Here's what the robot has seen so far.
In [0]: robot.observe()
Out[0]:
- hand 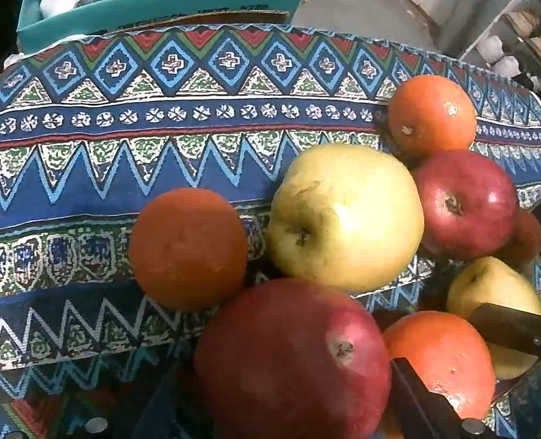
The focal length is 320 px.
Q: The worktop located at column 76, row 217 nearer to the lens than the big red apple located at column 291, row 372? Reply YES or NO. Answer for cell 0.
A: NO
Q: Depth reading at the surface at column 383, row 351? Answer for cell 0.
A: 9.1 cm
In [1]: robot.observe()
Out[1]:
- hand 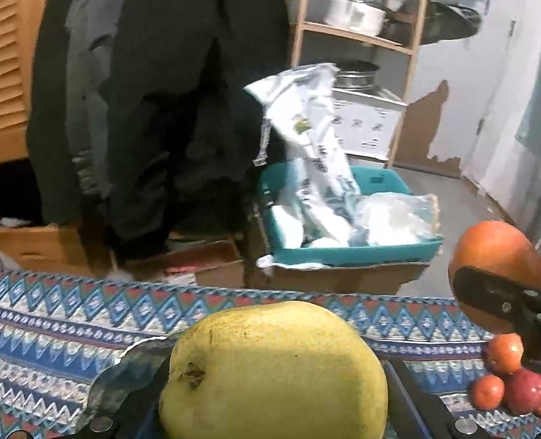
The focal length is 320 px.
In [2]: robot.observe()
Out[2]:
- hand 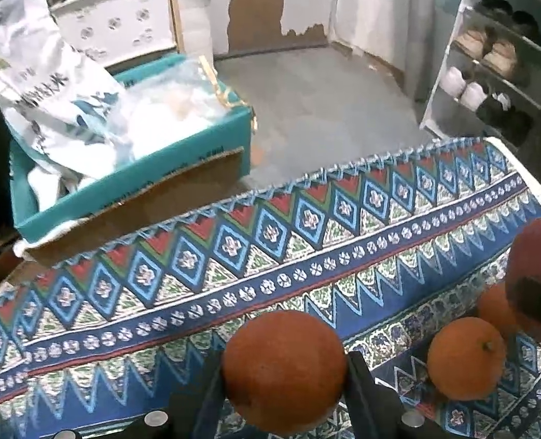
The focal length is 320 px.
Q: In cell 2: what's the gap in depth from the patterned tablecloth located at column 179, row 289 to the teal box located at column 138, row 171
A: 13.3 cm
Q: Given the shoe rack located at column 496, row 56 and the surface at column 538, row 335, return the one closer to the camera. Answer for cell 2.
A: the surface at column 538, row 335
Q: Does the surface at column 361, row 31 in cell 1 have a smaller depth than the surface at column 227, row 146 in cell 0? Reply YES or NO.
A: NO
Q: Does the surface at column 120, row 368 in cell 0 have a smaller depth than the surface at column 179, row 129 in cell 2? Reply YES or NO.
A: YES
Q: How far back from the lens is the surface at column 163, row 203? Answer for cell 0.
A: 11.0 cm
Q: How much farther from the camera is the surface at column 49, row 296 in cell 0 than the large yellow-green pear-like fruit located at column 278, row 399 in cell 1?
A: 3.5 cm
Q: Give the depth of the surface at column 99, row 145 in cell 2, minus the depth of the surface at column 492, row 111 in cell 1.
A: -106.8 cm
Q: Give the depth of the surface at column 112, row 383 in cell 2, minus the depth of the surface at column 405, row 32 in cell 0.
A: -90.7 cm
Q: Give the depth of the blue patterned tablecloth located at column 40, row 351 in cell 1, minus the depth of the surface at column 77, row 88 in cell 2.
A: -10.2 cm
